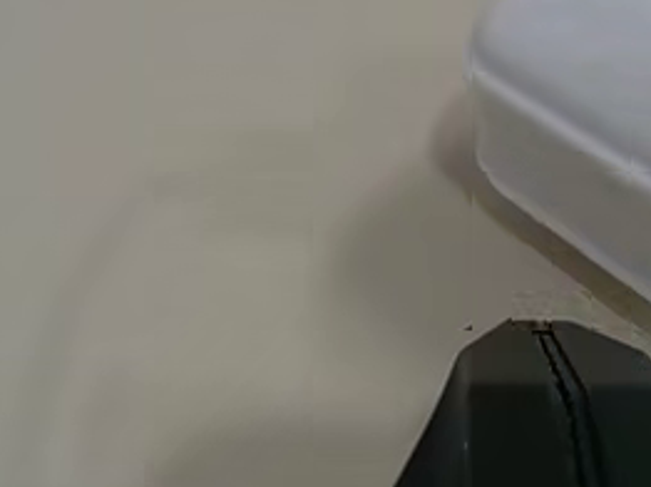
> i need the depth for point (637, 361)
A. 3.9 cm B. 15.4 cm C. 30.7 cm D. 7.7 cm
D
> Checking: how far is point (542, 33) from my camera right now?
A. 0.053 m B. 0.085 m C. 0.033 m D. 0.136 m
D
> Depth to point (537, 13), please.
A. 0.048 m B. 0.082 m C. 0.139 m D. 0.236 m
C
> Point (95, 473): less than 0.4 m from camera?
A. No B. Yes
B
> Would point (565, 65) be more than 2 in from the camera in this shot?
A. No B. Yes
B
